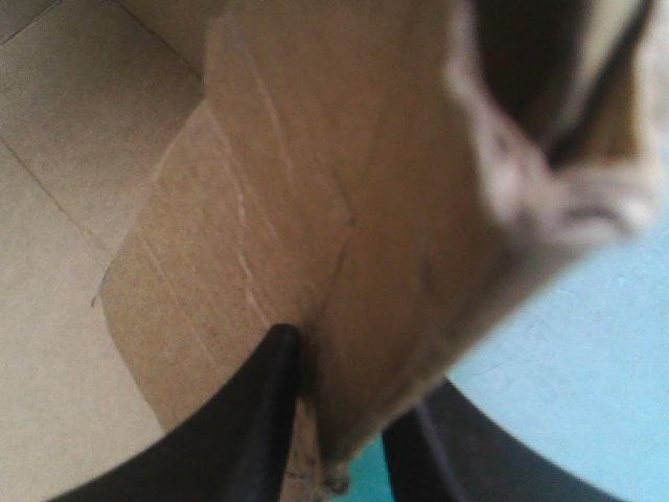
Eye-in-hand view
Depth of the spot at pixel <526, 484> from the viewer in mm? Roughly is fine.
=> Approximately 63 millimetres
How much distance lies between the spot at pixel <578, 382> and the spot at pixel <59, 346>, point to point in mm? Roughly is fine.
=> Approximately 225 millimetres
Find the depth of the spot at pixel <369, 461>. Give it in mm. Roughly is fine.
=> Approximately 205 millimetres
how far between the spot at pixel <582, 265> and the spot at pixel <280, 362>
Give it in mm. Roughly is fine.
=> Approximately 172 millimetres
